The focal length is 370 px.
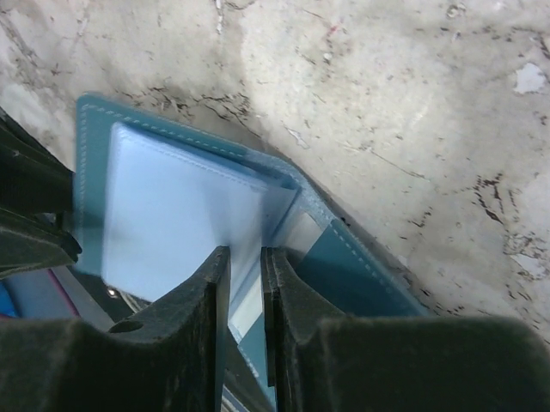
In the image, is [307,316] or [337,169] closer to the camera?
[307,316]

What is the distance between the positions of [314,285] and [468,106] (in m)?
0.08

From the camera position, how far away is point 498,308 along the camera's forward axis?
10.5 cm

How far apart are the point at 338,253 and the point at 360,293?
0.61 inches

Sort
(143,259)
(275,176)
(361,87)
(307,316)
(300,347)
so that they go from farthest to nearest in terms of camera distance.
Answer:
(143,259)
(275,176)
(361,87)
(307,316)
(300,347)

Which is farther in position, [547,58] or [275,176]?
[275,176]

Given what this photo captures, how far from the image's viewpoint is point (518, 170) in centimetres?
9.0

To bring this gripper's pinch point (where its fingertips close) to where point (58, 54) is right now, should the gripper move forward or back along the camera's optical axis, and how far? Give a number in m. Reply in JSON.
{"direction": "forward", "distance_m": 0.078}

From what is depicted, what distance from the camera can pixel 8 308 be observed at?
648mm

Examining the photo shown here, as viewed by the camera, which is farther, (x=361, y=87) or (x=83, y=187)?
(x=83, y=187)

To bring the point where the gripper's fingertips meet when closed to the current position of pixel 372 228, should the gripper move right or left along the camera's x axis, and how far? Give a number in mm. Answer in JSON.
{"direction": "right", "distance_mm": 43}

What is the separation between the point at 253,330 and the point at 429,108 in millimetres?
116

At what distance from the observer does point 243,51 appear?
0.434 feet

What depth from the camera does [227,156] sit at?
131mm

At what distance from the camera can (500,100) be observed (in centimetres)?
8.8

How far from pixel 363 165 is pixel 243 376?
0.15 metres

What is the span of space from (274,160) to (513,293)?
0.08 m

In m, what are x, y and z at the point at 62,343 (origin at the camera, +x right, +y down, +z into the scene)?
(-0.019, 0.012, 0.032)

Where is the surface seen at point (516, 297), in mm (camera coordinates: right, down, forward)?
(65, 25, 101)

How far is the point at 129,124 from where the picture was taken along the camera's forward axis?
0.12 meters

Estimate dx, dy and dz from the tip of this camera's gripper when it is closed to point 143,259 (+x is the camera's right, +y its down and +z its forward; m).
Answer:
(-0.046, 0.004, 0.012)

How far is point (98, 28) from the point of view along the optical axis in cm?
18.8

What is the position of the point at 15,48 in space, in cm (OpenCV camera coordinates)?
(-19.4, -11.8, 27.1)

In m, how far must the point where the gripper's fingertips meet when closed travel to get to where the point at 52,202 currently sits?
0.09

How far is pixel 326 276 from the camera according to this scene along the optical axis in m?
0.13

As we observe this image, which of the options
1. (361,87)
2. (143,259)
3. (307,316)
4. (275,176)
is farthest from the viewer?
(143,259)

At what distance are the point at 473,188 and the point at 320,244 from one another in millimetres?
53
